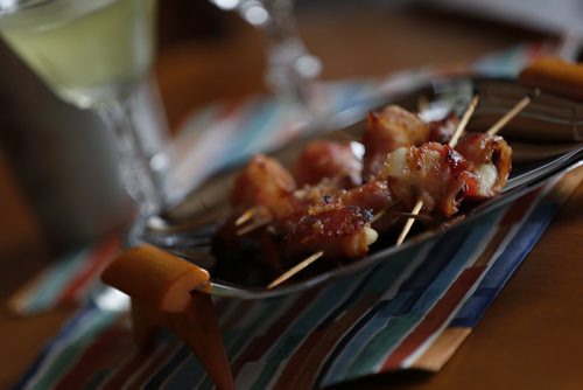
Distance, the bacon-wrapped appetizer at (x=330, y=234) to the glass stem at (x=133, y=155)?
a) 261 mm
b) 31 mm
c) 129 mm
d) 64 mm
Answer: a
Planning a pinch grasp on the glass stem at (x=133, y=155): how wide is it?
Answer: 17 mm
Depth reading at the bacon-wrapped appetizer at (x=330, y=234)?
a) 4628 mm
b) 2354 mm
c) 1198 mm
d) 609 mm
Answer: d
